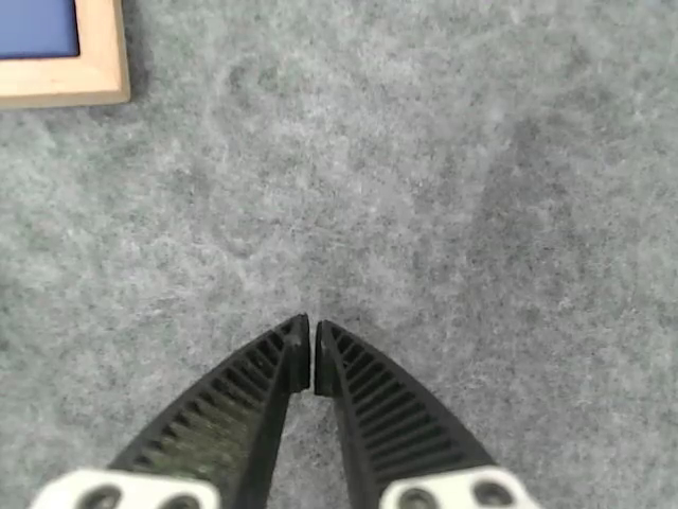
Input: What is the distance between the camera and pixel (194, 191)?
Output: approx. 13.6 centimetres
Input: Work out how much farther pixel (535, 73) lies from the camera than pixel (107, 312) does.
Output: approx. 2.6 centimetres
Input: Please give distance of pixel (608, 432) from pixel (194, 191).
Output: approx. 14.4 centimetres
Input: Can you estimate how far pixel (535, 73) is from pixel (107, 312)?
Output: approx. 14.8 centimetres
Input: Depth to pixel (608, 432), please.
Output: approx. 14.8 centimetres
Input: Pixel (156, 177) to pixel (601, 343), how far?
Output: approx. 14.3 centimetres
